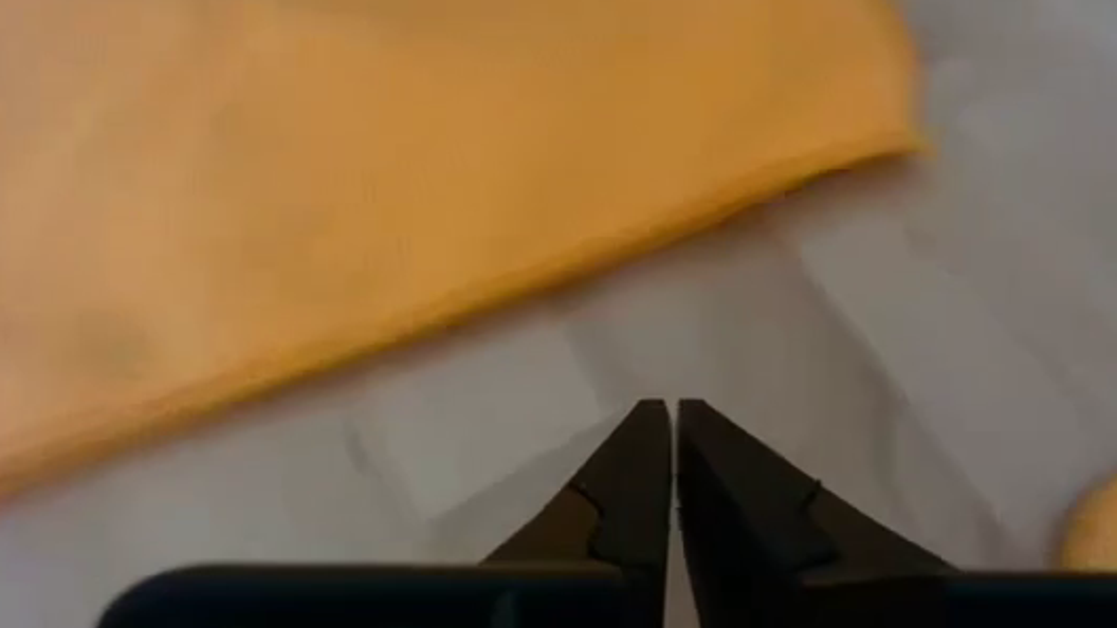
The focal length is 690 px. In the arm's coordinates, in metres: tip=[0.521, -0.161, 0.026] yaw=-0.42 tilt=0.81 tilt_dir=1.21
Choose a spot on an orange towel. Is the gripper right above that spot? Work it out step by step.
Orange towel: at (307, 136)
Going straight down, the gripper lands at: (682, 475)
Gap right in the image ≈ -0.084 m
Gap up in the image ≈ 0.078 m
Image right, in the arm's axes = (cos(yaw), sin(yaw)) = (cos(-0.42), sin(-0.42)) = (0.913, -0.408)
Image up, in the arm's axes = (-sin(yaw), cos(yaw)) = (0.408, 0.913)
Move = gap right × image right + gap up × image up = -0.084 × (0.913, -0.408) + 0.078 × (0.408, 0.913) = (-0.045, 0.105) m
New position = tip + move = (0.521, -0.161) + (-0.045, 0.105) = (0.476, -0.056) m
Length of the move = √((-0.045)² + 0.105²) = 0.114 m
Lined up (within 0.02 m)? 0.114 ≥ 0.02, so no
